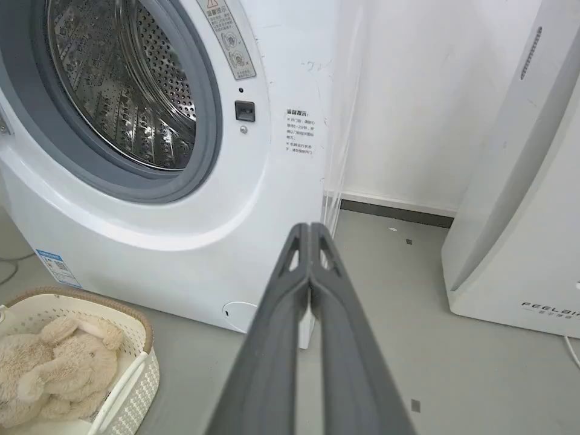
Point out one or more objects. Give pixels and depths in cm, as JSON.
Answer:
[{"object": "beige plush toy", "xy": [37, 373], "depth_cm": 45.7}, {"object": "cream basket", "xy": [130, 338], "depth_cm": 54.5}]

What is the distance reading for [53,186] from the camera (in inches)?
20.62

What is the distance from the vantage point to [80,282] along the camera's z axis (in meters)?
0.681

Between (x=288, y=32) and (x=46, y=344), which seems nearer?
(x=288, y=32)

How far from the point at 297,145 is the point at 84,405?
571mm

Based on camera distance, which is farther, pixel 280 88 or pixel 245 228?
pixel 245 228

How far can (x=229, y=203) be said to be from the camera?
1.410 feet

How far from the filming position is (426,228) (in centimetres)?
92.1

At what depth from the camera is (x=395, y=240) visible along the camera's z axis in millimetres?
885

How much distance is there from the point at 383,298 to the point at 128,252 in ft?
1.861

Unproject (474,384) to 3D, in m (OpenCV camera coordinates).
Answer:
(0.365, 0.331, 0.562)

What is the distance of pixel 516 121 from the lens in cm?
47.5

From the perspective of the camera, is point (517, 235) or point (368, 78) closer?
point (517, 235)

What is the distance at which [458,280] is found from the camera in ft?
2.125

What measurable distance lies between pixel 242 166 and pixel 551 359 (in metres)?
0.750

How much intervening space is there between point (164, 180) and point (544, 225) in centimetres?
61.6

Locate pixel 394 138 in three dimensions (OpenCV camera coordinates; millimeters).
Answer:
(290, -220, 804)

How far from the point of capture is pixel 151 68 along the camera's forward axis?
64.5 centimetres
